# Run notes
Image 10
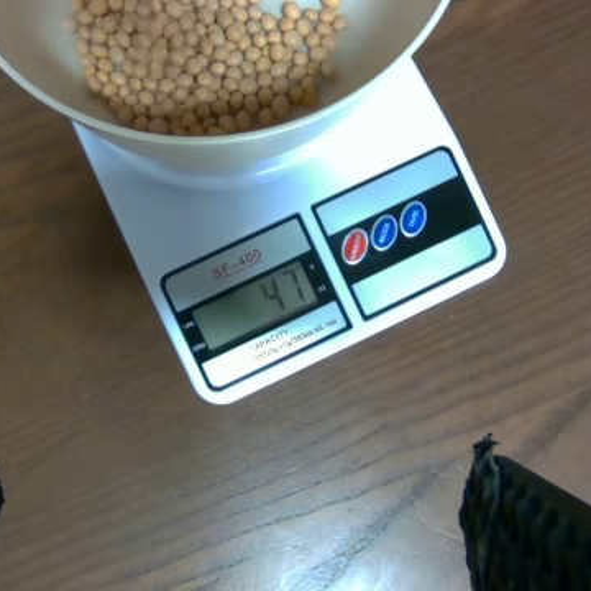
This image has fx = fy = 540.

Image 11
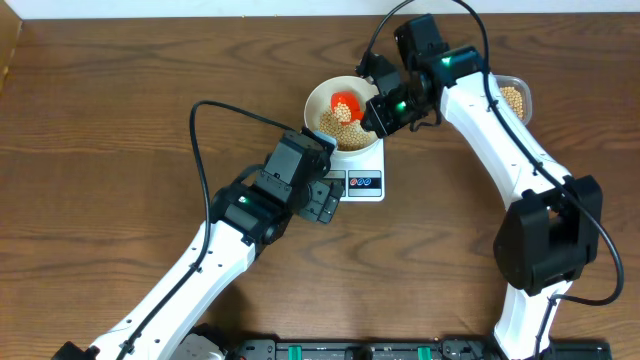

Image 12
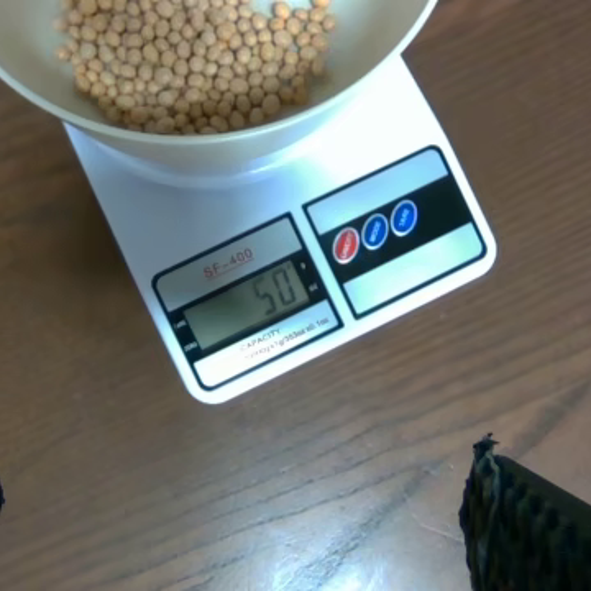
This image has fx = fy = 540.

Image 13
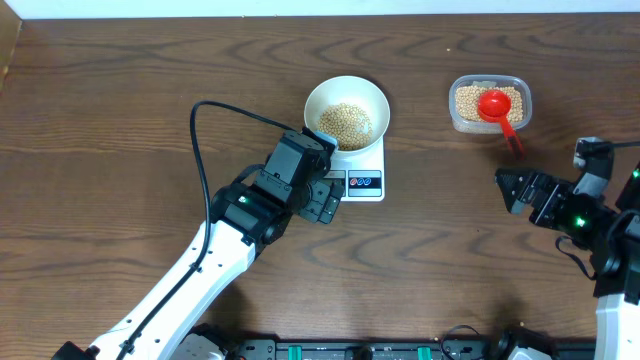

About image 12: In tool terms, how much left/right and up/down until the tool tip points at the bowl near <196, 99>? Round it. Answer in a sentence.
Go 1 cm left and 5 cm up.
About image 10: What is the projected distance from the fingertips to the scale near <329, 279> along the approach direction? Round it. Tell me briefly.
About 14 cm.
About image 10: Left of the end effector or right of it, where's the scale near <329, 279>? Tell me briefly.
Hmm, right.
